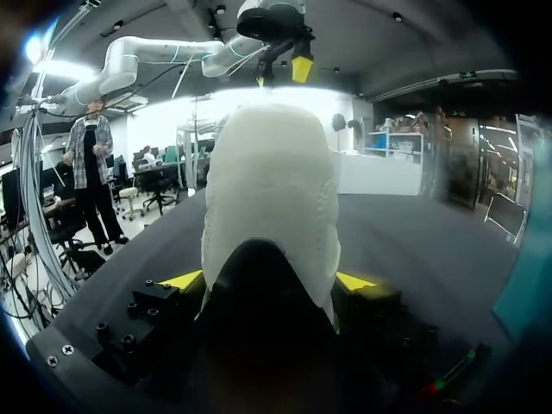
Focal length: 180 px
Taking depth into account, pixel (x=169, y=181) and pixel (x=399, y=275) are 2.644 metres apart.
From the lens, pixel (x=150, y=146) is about 3.914 metres away.
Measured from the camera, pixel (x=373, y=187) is 0.420 metres away.
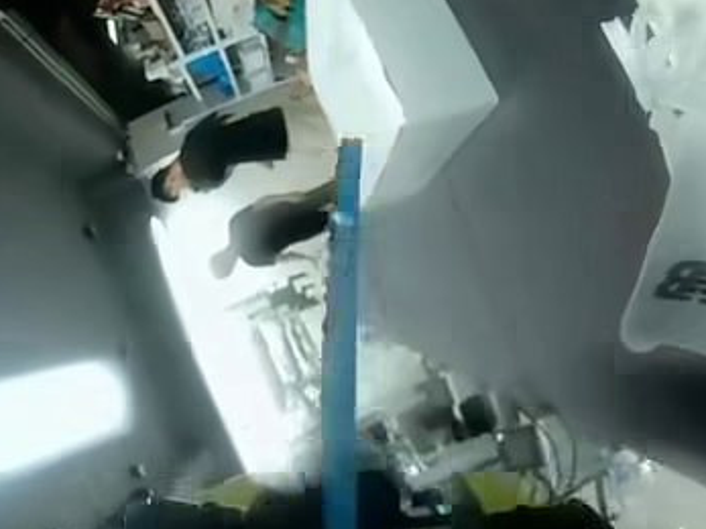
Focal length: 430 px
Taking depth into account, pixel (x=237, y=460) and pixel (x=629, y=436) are 4.711 metres apart.
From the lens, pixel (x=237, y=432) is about 4.351 metres away.
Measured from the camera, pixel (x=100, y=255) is 4.027 metres away.
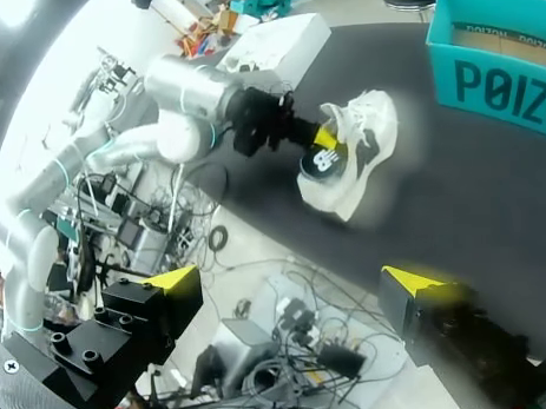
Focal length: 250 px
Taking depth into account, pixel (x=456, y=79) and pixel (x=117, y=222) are 2.493 metres apart.
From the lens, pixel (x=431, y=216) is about 0.358 metres away.
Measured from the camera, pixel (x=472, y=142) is 0.338 metres away.
